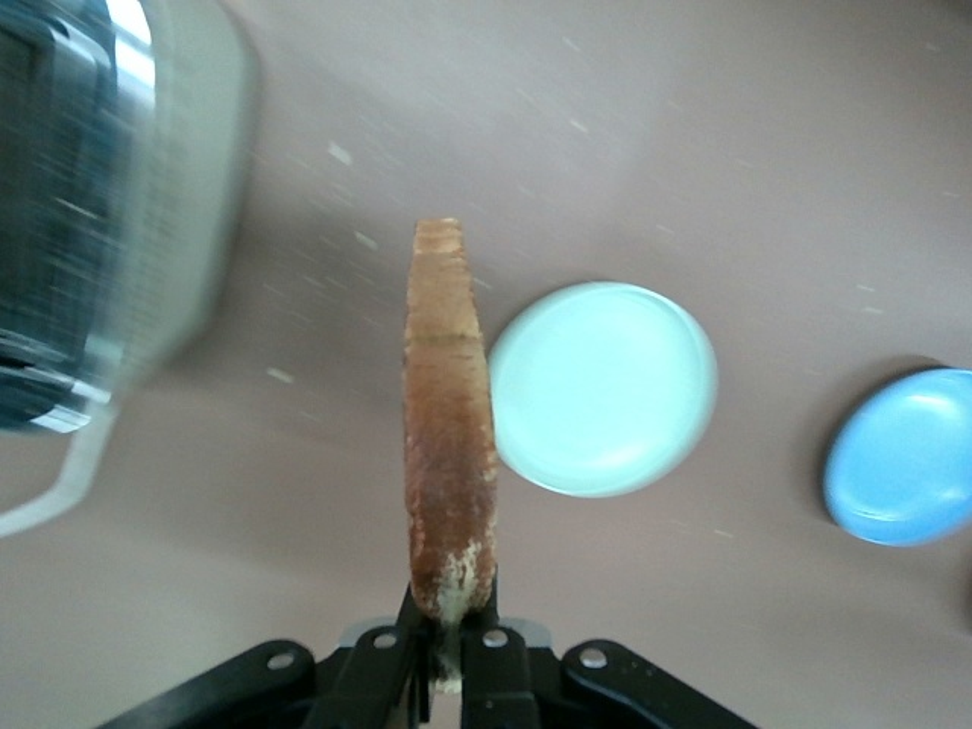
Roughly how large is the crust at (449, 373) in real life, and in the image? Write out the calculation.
Real size: about 10.5 cm
Edges: (446, 219), (454, 629)
Size in pixels = sqrt((454 - 446)^2 + (629 - 219)^2) = 410 px
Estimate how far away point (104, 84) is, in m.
0.254
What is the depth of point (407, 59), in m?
0.419
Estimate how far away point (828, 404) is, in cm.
56.2
